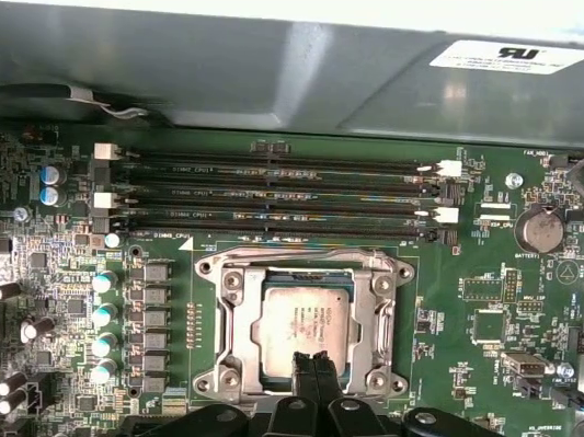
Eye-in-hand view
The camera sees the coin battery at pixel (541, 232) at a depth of 21 cm.
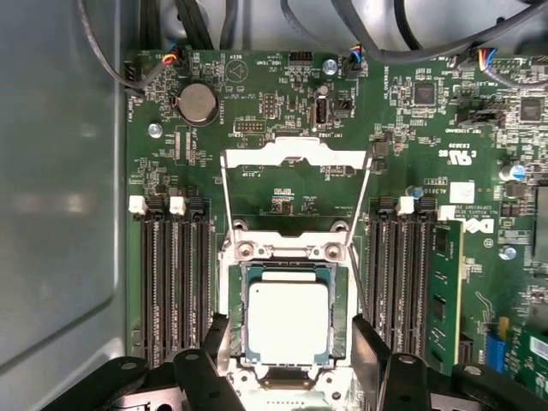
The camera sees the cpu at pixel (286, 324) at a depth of 18 cm.
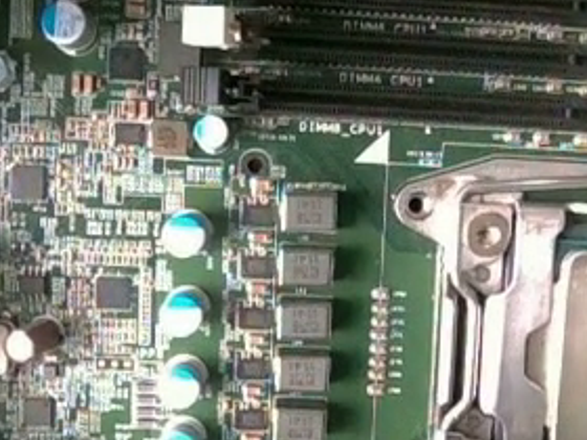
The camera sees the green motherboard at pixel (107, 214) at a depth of 17 cm.
